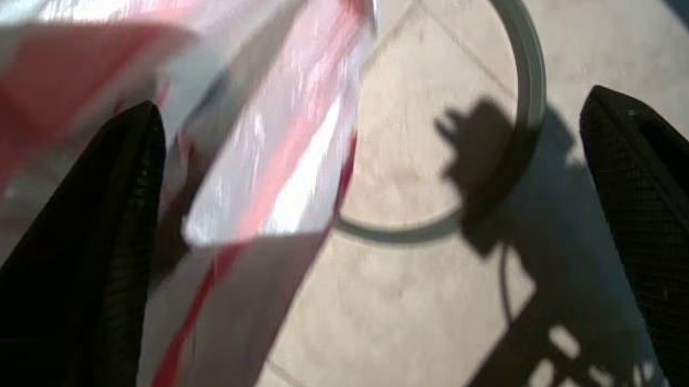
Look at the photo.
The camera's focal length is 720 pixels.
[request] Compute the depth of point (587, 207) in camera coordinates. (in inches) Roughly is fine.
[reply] ~25 in
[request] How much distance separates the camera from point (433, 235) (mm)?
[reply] ~603 mm
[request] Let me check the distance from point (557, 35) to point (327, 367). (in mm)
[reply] ~347 mm
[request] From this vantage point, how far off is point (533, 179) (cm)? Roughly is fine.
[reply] ~63 cm
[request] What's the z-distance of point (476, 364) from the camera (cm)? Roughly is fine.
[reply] ~63 cm
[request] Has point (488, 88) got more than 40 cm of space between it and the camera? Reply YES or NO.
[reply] YES
